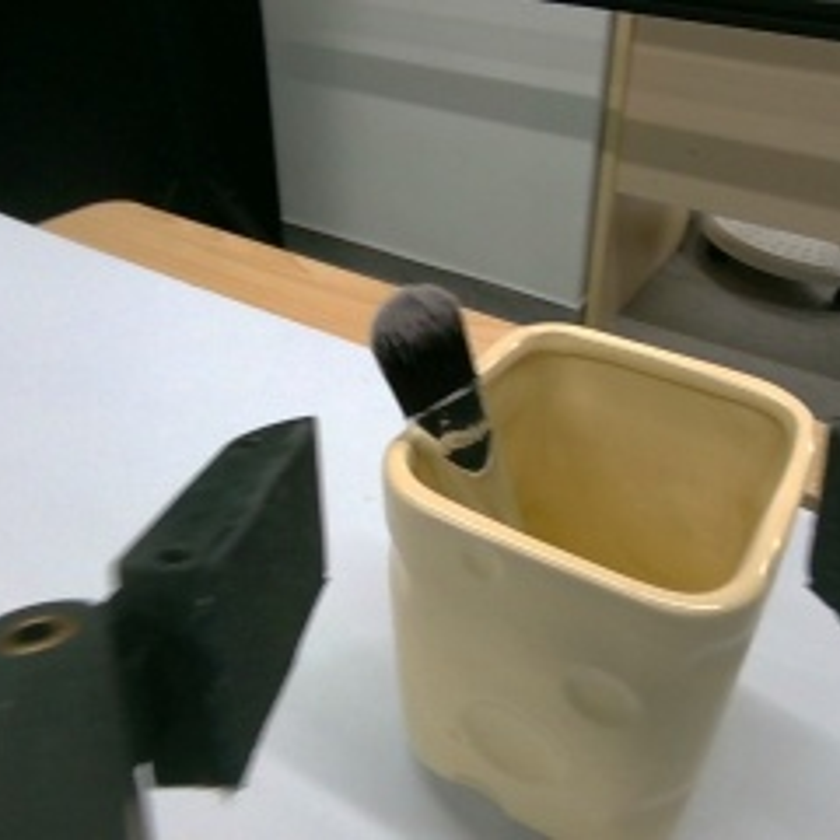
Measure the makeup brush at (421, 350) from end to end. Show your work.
Physical size ≈ 4.1 cm
Endpoints: (405, 288), (449, 461)
Size in pixels = √((449 − 405)² + (461 − 288)²) = 179 px
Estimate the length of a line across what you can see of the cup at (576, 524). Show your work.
Physical size ≈ 12.3 cm
Endpoints: (486, 795), (637, 344)
Size in pixels = √((637 − 486)² + (795 − 344)²) = 476 px
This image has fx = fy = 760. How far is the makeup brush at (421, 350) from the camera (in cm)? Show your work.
Distance from the camera = focal length × physical size ÷ size in pixels = 760 × 4.1 ÷ 179 = 17.4 cm
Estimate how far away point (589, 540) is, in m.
0.231
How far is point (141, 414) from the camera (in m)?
0.345
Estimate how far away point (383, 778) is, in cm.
21.4
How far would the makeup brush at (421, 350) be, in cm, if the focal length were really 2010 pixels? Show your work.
Distance from the camera = focal length × physical size ÷ size in pixels = 2010 × 4.1 ÷ 179 = 46.0 cm
